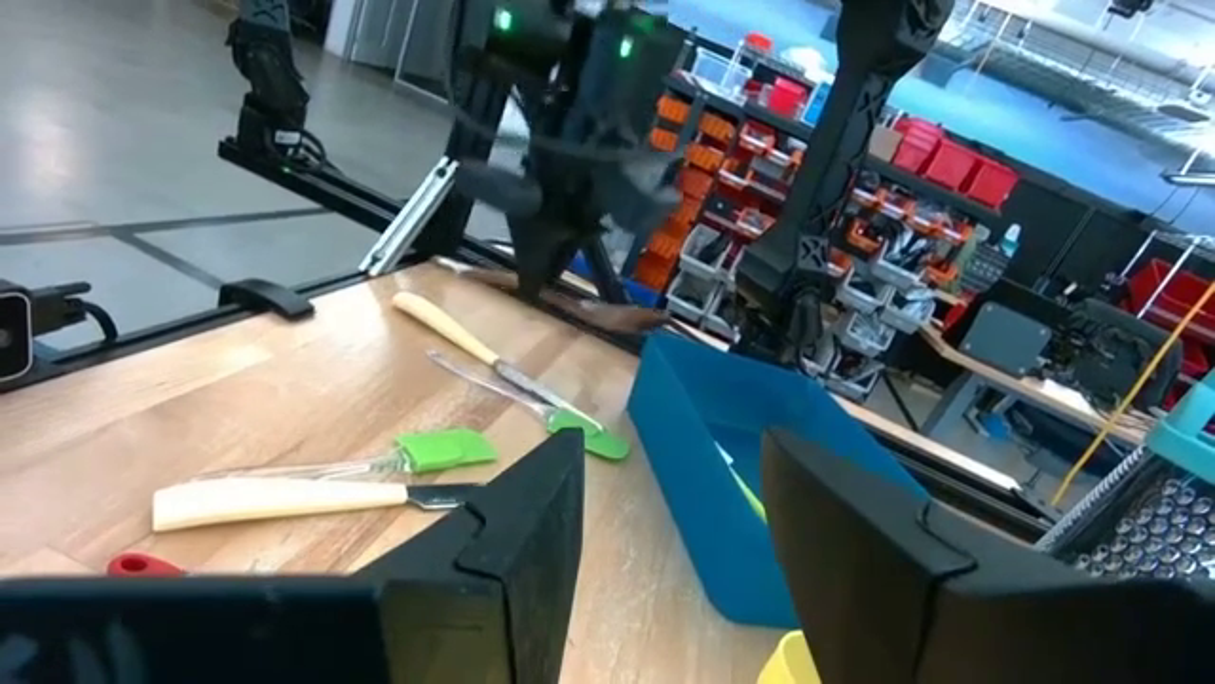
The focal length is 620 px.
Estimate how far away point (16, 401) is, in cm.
29.2
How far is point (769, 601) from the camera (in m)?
0.349
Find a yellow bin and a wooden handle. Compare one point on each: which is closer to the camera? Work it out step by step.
Yellow bin: pixel (790, 652), depth ≈ 25.2 cm
Wooden handle: pixel (407, 301), depth ≈ 53.7 cm
Depths: 25.2 < 53.7
Closer: yellow bin
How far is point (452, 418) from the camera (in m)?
0.425
